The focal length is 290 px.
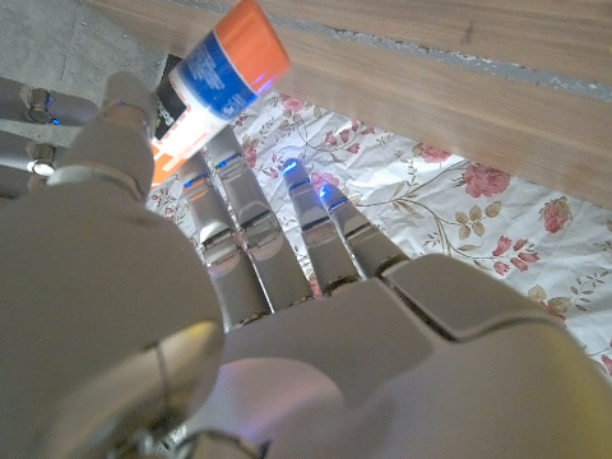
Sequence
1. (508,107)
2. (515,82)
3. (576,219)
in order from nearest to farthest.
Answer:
(515,82) < (508,107) < (576,219)

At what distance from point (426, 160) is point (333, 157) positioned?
162mm

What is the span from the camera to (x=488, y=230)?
0.447 m

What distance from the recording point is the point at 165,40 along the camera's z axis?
1.949ft

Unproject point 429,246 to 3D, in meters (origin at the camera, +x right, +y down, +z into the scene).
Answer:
(0.198, 0.026, 0.475)

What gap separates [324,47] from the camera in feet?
1.051

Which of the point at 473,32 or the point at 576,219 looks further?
the point at 576,219

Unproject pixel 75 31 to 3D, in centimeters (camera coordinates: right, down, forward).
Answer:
(-48.8, -38.6, 58.4)

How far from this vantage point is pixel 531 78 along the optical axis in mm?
225

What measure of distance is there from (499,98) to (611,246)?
0.289m

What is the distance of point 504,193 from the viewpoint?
1.470 ft

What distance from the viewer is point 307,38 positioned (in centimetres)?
31.6

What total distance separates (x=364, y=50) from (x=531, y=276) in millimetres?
368

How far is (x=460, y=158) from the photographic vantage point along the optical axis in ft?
1.568

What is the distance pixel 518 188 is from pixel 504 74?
0.269 meters

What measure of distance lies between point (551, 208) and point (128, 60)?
90.0 centimetres

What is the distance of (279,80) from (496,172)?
1.242ft

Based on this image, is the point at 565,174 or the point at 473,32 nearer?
the point at 473,32

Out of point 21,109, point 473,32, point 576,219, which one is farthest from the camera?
point 576,219

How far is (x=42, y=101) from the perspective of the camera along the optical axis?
0.145 meters

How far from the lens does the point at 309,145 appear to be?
575mm

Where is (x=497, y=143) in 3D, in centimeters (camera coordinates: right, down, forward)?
(22.9, -9.5, 36.0)

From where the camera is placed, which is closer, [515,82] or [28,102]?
[28,102]
